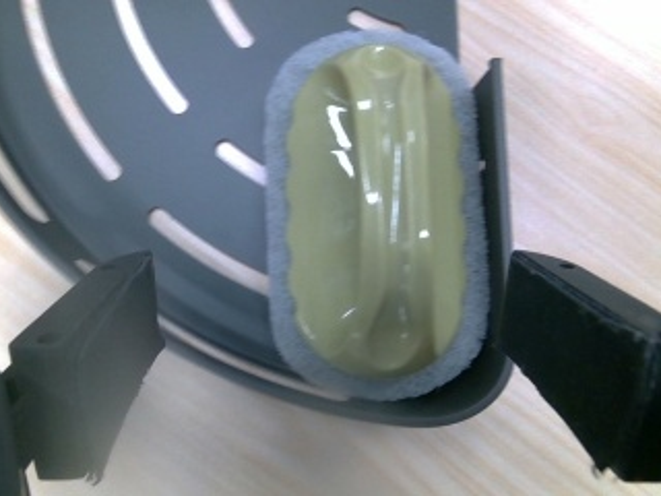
**Question:** Who is nearer to the camera, the scrubber located at [374, 207] or the spot at [98, 209]?
**Answer:** scrubber located at [374, 207]

**Question:** need distance the tray located at [38, 94] to the scrubber located at [374, 207]
In meters, please. Digits only.
**Answer:** 0.158

**Question:** For this image, determine the depth of the spot at [32, 71]. In meters, please. Digits only.
**Answer:** 0.185

**Question:** distance from camera to the tray located at [38, 94] in meters? Digits only.
**Answer:** 0.185

**Question:** So how far away from us is the spot at [267, 54] in this picture in meters? Digits only.
**Answer:** 0.192

**Question:** Camera-to-spot at [145, 149] range in meters? Digits only.
**Answer:** 0.187

**Question:** What depth would a depth sensor at the camera report for the spot at [141, 218] in meters? Digits only.
**Answer:** 0.185

